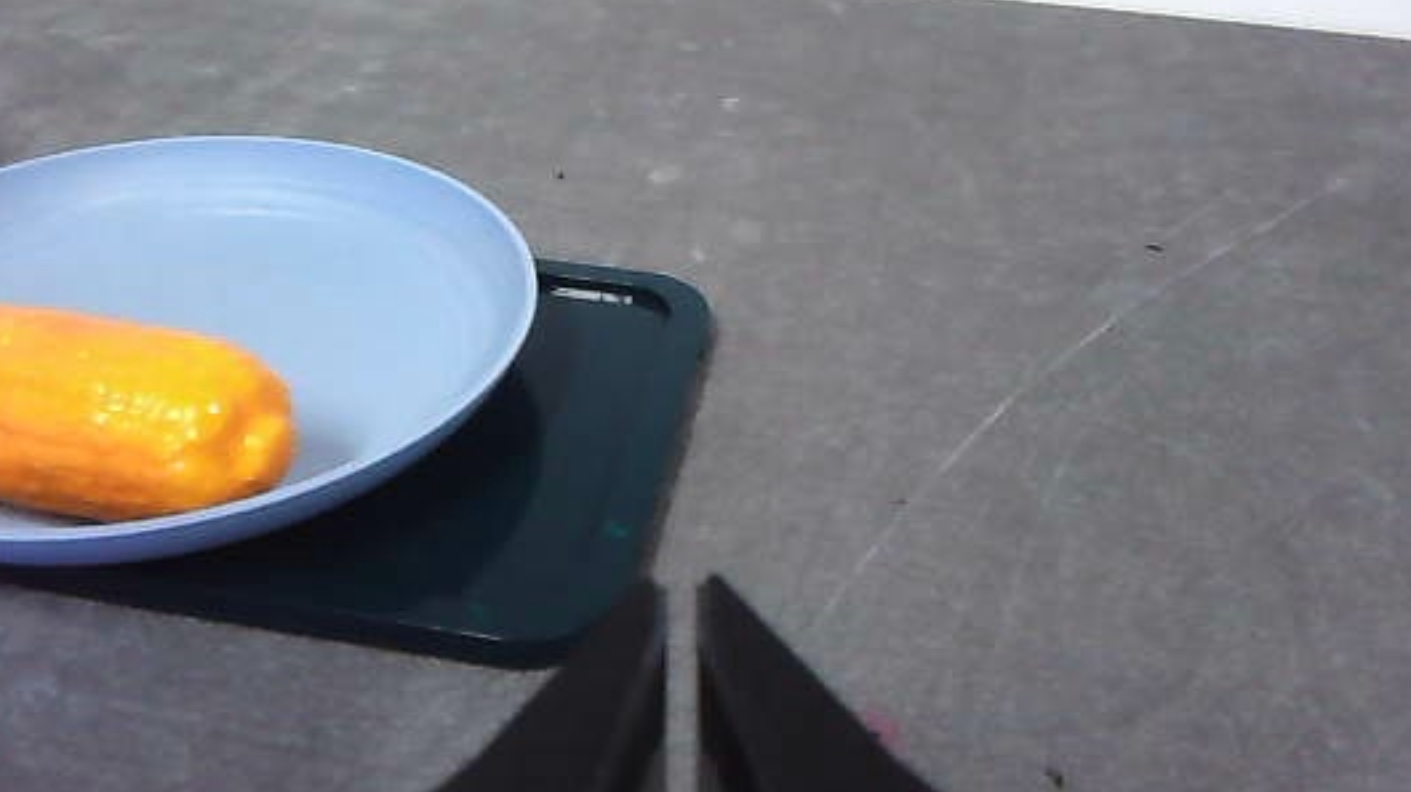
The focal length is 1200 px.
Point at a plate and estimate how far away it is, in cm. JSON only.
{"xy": [348, 262], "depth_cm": 39.1}
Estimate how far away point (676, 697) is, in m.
0.27
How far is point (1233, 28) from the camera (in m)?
0.69
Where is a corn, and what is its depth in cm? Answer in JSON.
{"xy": [46, 409], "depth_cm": 26.6}
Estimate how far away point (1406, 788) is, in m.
0.26
